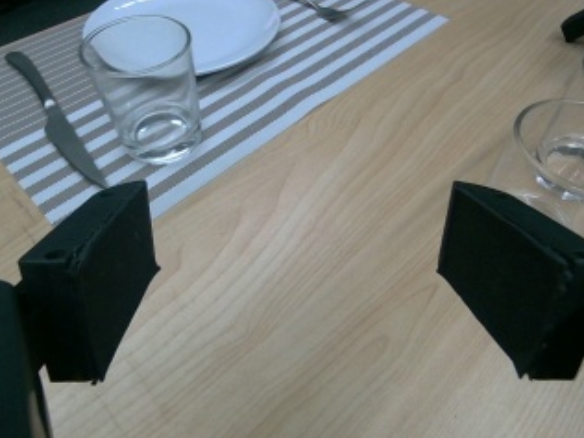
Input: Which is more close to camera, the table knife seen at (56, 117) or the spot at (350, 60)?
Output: The table knife seen at (56, 117).
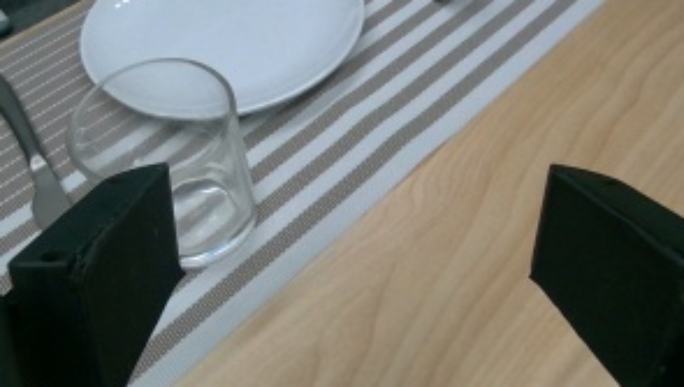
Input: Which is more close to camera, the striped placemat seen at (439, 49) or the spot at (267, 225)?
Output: The spot at (267, 225).
